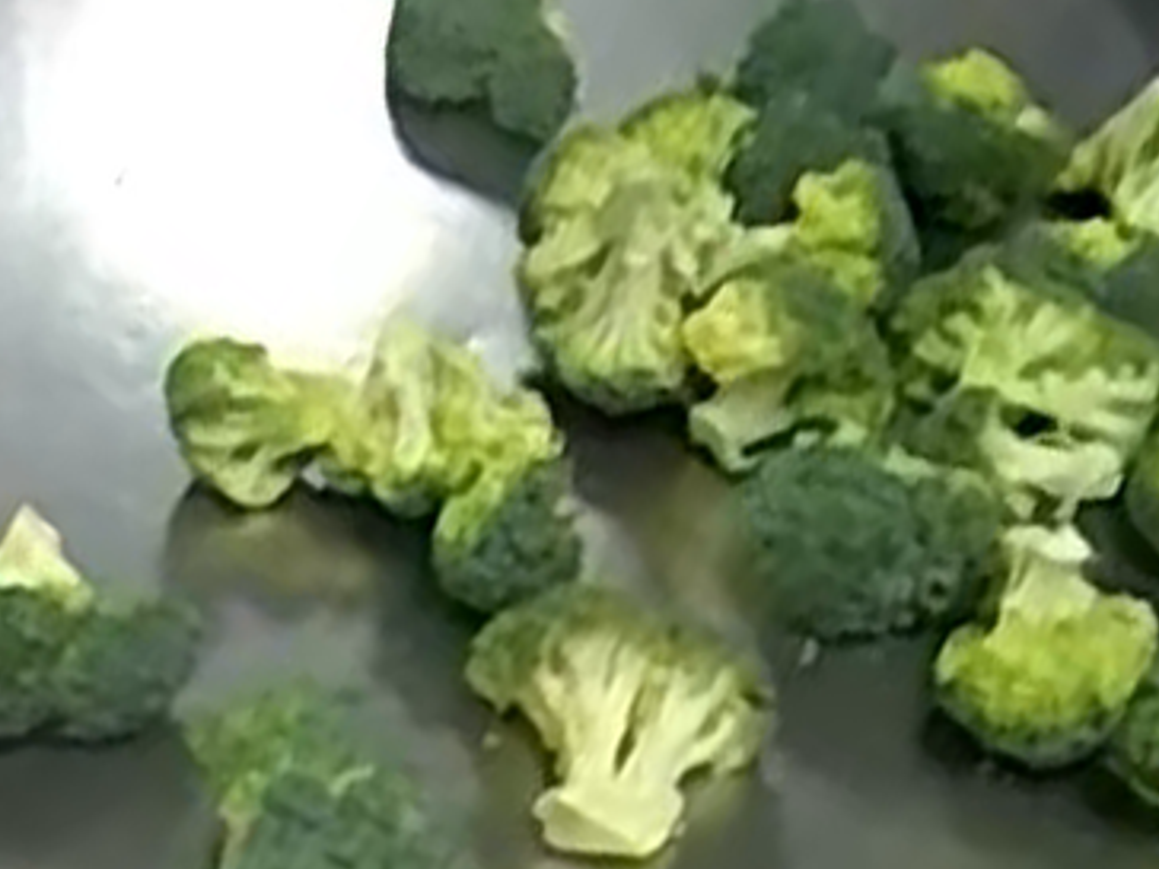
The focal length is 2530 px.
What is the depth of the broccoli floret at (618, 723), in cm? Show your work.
Opposite edges: (539, 595), (661, 850)
Physical size ~ 6.6 cm
Size in pixels = sqrt((661 - 539)**2 + (850 - 595)**2) = 283 px
Depth = focal length * physical size / size in pixels = 2530 * 6.6 / 283 = 59.0 cm
